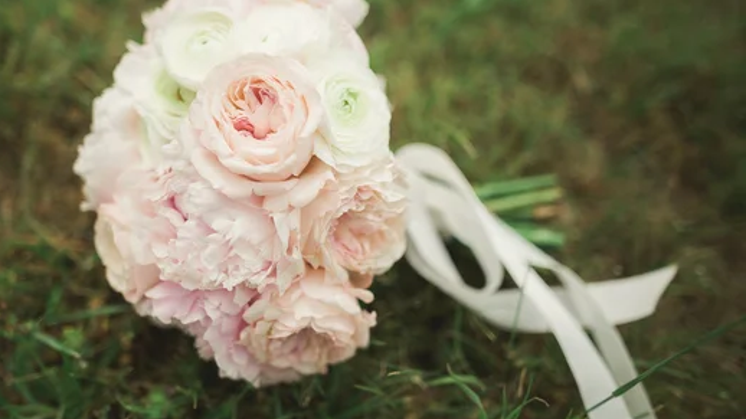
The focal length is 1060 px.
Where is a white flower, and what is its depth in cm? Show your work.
Position in the image: (295, 33)
Endpoints: (234, 28), (360, 41)
Size in pixels = sqrt((360 - 234)**2 + (41 - 28)**2) = 127 px
Physical size ~ 6.8 cm
Distance = focal length * physical size / size in pixels = 1060 * 6.8 / 127 = 56.8 cm
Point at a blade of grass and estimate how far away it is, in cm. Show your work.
Position in the image: (668, 360)
Endpoints: (586, 411), (745, 316)
Size in pixels = sqrt((745 - 586)**2 + (411 - 316)**2) = 185 px
Physical size ~ 10.4 cm
Distance = focal length * physical size / size in pixels = 1060 * 10.4 / 185 = 59.6 cm
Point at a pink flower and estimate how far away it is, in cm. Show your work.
Position in the image: (258, 131)
Endpoints: (229, 62), (287, 203)
Size in pixels = sqrt((287 - 229)**2 + (203 - 62)**2) = 152 px
Physical size ~ 7.7 cm
Distance = focal length * physical size / size in pixels = 1060 * 7.7 / 152 = 53.7 cm
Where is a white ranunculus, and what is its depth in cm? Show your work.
Position in the image: (153, 97)
Endpoints: (136, 43), (157, 157)
Size in pixels = sqrt((157 - 136)**2 + (157 - 43)**2) = 116 px
Physical size ~ 6.3 cm
Distance = focal length * physical size / size in pixels = 1060 * 6.3 / 116 = 57.6 cm
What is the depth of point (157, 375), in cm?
65.5
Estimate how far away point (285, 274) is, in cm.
54.4
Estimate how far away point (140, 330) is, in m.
0.66
